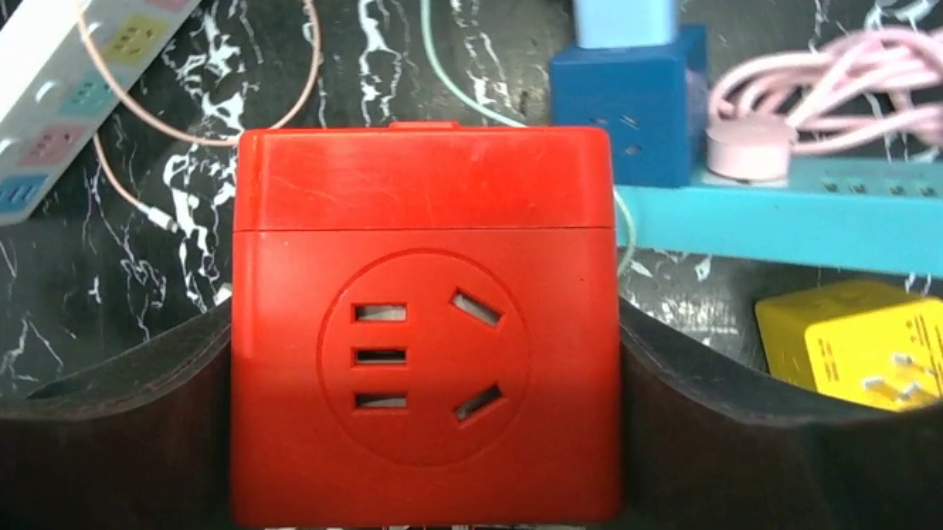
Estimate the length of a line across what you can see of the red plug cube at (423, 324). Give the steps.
True span ≈ 5.7 cm
Endpoints: (231, 324), (618, 324)
Apparent span = 618 - 231 = 387 px
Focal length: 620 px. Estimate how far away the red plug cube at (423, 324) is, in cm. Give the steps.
Depth = focal length * true span / apparent span = 620 * 5.7 / 387 = 9.1 cm
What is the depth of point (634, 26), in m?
0.260
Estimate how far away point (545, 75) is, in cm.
34.3
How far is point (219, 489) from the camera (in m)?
0.102
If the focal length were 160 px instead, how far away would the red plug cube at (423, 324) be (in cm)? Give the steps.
Depth = focal length * true span / apparent span = 160 * 5.7 / 387 = 2.4 cm
